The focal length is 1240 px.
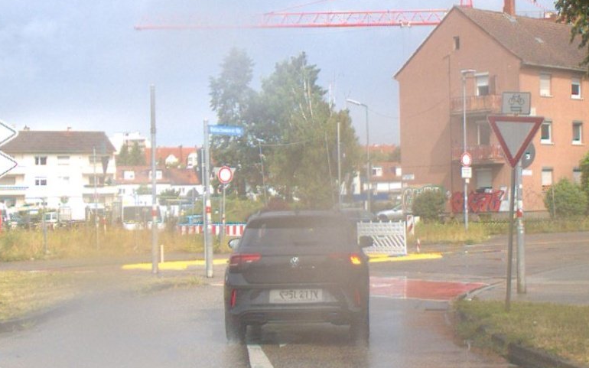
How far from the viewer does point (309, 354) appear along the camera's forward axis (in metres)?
14.1

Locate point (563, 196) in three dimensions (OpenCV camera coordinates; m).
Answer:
(15.28, 0.66, 69.70)

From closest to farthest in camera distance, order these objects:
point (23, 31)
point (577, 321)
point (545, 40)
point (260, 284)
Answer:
point (260, 284)
point (577, 321)
point (545, 40)
point (23, 31)

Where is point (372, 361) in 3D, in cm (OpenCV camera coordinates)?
(87, 189, 1373)

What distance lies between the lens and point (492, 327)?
15.0 m

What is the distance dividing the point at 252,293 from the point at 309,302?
67cm

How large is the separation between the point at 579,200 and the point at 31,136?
52886mm

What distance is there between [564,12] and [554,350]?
497cm

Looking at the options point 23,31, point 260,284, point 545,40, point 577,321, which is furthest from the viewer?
point 23,31

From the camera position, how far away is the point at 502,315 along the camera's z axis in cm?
1678

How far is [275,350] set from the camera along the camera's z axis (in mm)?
14174

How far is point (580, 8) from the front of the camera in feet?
52.8

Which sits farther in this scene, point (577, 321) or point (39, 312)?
point (39, 312)

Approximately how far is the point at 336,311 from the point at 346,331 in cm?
25

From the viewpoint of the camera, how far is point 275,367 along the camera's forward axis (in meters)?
14.1

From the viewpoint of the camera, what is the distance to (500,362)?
1309 centimetres

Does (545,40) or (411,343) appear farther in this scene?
(545,40)

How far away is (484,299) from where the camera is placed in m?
20.3

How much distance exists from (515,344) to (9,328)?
23.1 feet

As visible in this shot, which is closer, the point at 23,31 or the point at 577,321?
the point at 577,321

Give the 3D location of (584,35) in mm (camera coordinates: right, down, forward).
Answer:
(3989, -1949, 16892)

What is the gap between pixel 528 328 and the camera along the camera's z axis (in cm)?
1461

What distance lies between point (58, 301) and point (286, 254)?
6.60 meters
